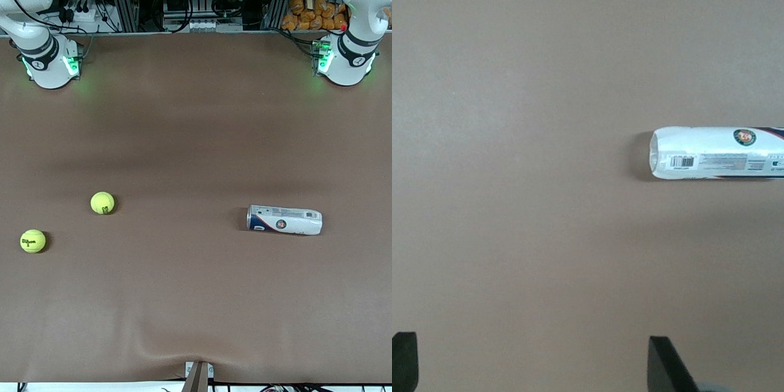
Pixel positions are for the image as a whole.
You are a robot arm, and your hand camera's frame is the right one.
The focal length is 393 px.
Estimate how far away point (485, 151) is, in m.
0.61
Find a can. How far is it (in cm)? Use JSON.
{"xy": [732, 154], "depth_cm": 52.9}
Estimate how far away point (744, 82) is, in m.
0.58
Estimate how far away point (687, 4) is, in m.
0.56
